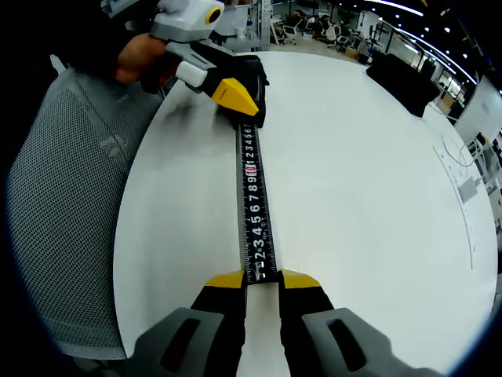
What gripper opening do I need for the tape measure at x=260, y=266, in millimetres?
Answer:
23 millimetres
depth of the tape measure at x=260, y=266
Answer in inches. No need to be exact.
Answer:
5 inches
